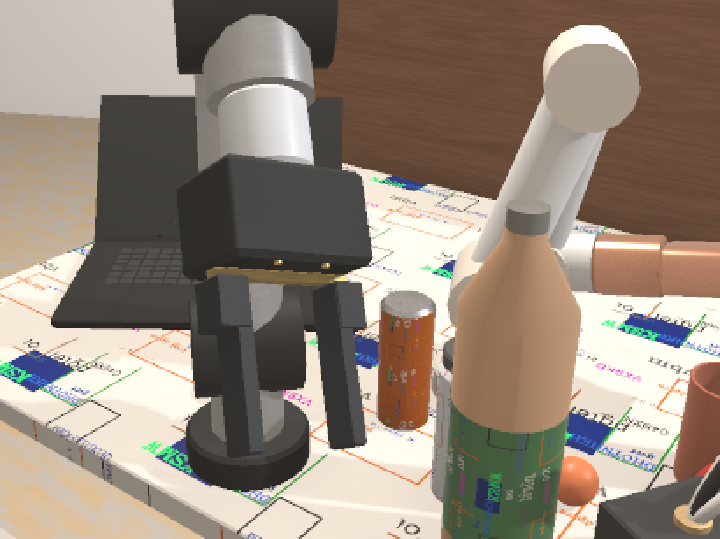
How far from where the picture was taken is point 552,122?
85.0cm

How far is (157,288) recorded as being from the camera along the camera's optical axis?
1.185 m

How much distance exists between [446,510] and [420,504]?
0.324 ft

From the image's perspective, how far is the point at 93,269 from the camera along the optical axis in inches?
48.50

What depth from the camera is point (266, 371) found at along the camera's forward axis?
2.668 ft

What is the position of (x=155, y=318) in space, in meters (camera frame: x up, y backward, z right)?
(-0.059, -1.113, -0.246)

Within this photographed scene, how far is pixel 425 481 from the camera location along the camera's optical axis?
872 mm

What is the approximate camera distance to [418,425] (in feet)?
3.084

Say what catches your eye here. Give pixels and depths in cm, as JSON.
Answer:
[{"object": "can", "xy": [404, 360], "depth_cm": 90.3}, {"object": "bottle", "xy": [508, 411], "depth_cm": 67.1}]

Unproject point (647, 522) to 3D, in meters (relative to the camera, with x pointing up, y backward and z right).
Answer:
(-0.164, -0.627, 0.186)

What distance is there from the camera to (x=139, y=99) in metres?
1.338

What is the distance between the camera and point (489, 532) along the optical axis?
28.29 inches
